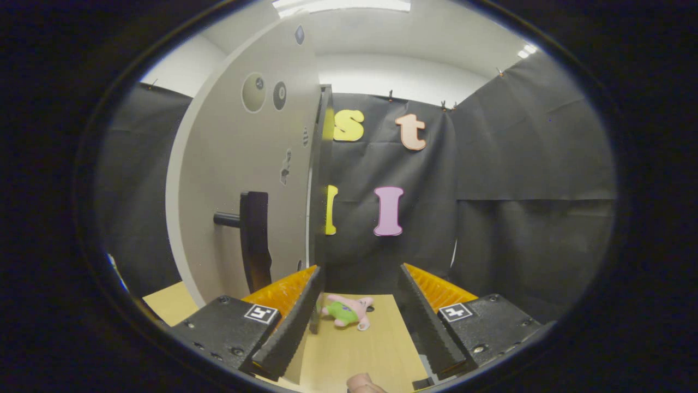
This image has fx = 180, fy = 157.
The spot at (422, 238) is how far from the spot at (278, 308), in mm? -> ~996 mm
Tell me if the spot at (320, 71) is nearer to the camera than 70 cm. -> no
